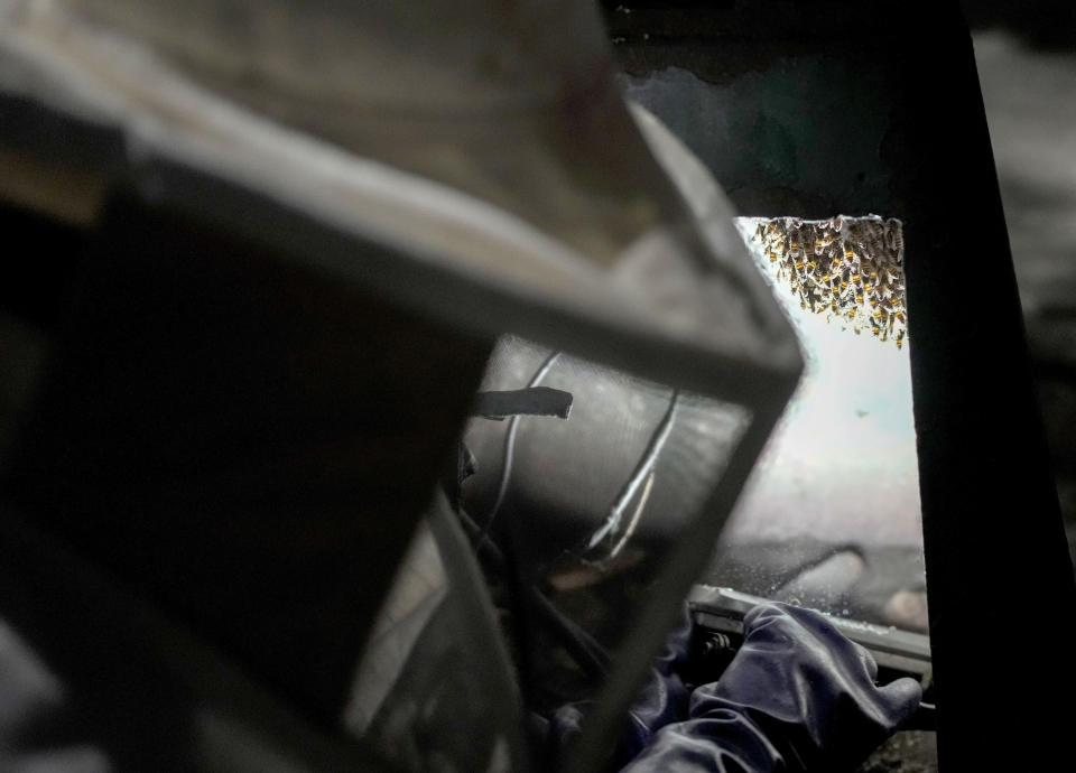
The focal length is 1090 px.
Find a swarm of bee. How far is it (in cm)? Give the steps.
Location: (842, 269)
Edges: (759, 222), (903, 305)
Apparent size = √((903 − 759)² + (305 − 222)²) = 166 px
Real size ≈ 17.0 cm
Distance from the camera = focal length × real size ÷ apparent size = 1090 × 17.0 ÷ 166 = 111.6 cm
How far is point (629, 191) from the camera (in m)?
0.462
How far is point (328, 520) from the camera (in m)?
0.522
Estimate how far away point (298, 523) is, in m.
0.527
